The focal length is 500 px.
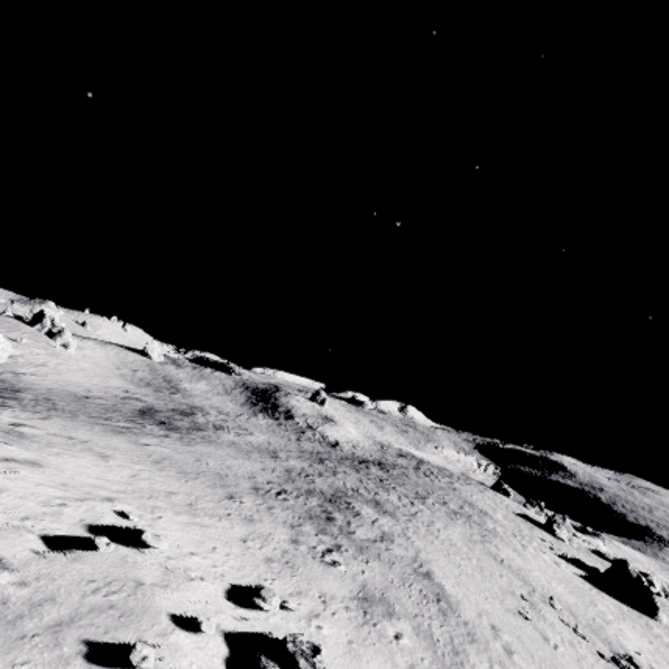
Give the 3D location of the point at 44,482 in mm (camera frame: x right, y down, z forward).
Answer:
(-8332, 4308, 14758)

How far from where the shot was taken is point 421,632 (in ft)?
60.9

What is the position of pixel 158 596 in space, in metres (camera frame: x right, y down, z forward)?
(-4.07, 6.12, 11.90)

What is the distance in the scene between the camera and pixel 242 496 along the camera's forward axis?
84.7 feet

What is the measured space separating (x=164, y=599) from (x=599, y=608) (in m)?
34.2

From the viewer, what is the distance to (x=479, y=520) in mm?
43790

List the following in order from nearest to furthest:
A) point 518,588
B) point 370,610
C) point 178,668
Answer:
point 178,668, point 370,610, point 518,588

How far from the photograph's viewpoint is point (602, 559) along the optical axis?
5630 cm

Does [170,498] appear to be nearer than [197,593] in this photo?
No

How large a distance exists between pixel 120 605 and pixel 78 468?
30.0ft

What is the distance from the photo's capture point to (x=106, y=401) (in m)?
45.6

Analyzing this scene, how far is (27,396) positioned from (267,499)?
19057 millimetres

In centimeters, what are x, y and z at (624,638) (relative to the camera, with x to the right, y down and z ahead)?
(1792, 1883, 3083)

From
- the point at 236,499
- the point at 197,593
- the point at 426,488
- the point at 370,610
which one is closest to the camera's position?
the point at 197,593

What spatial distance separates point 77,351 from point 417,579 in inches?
2266

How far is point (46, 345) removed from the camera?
2224 inches

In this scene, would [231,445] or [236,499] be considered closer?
[236,499]

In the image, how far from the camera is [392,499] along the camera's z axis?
38977 millimetres

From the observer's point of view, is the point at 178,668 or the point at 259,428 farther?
the point at 259,428

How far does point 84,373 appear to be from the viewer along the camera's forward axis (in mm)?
54424

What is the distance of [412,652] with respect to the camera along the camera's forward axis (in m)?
16.7

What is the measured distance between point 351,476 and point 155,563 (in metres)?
32.1

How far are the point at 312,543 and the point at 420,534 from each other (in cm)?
1152
